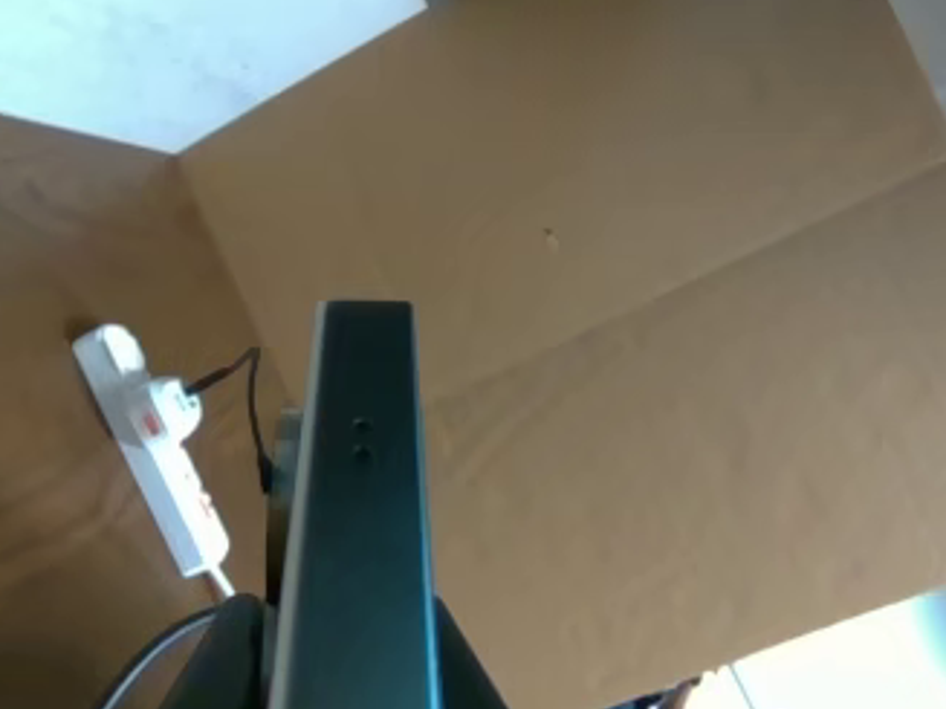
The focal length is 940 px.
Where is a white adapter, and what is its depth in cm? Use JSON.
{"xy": [148, 409], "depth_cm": 71.5}
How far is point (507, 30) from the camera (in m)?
1.04
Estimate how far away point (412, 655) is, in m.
0.07
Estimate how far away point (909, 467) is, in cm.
96.6
